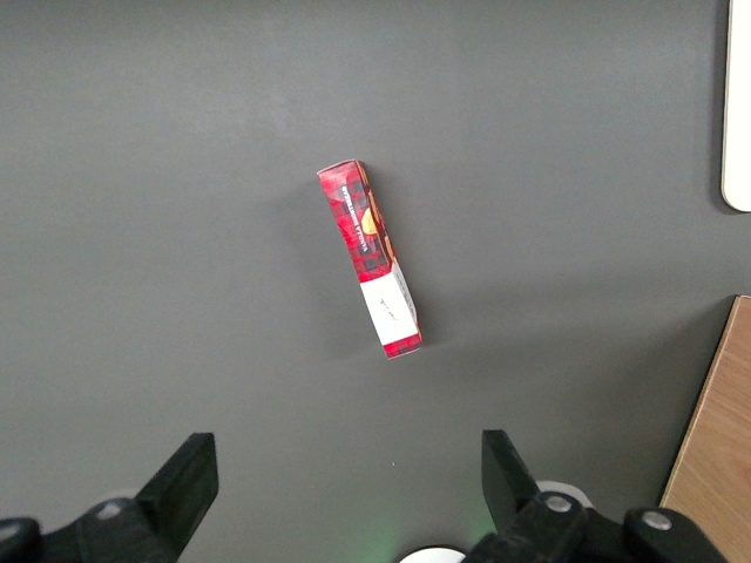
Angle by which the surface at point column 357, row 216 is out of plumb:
84°
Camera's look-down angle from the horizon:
77°
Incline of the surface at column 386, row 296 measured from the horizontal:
3°
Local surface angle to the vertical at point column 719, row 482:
5°
